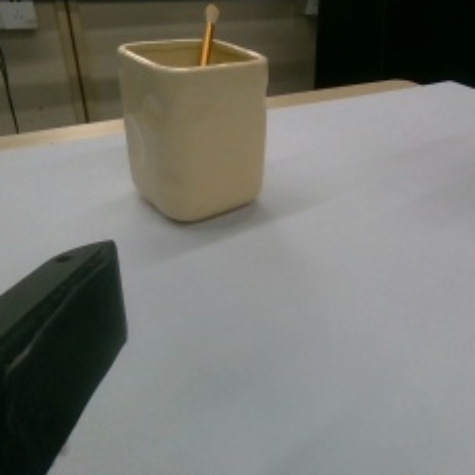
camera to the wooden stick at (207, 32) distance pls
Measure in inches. Maybe 13 in.
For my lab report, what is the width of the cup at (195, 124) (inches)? Around 4 in across.
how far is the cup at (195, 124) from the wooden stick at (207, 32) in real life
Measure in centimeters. Looks like 10 cm.
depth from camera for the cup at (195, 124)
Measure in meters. Roughly 0.28 m.
